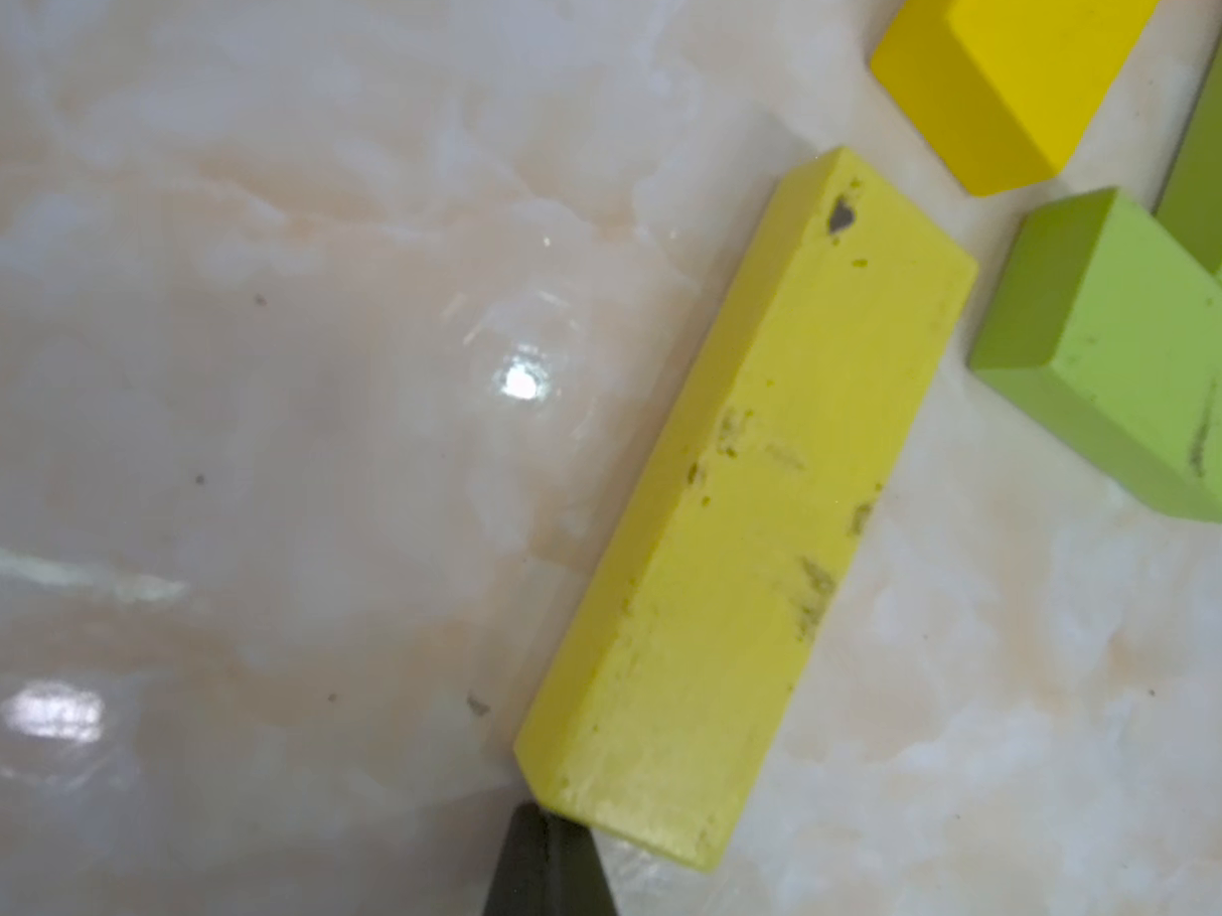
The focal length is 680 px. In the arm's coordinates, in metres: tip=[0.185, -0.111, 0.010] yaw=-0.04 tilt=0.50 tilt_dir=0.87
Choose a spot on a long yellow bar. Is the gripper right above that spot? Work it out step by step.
Long yellow bar: pixel (744, 521)
Spot straight below the gripper: (545, 831)
Error right in the picture ≈ 0.022 m
Error up in the picture ≈ 0.044 m
Picture right, in the arm's axes = (cos(yaw), sin(yaw)) = (cos(-0.04), sin(-0.04)) = (0.999, -0.040)
Picture up, in the arm's axes = (-sin(yaw), cos(yaw)) = (0.040, 0.999)
Move = error right × picture right + error up × picture up = 0.022 × (0.999, -0.040) + 0.044 × (0.040, 0.999) = (0.024, 0.043) m
New position = tip + move = (0.185, -0.111) + (0.024, 0.043) = (0.209, -0.068) m
Distance to move = √(0.024² + 0.043²) = 0.049 m
Lined up (within 0.02 m)? 0.049 ≥ 0.02, so no
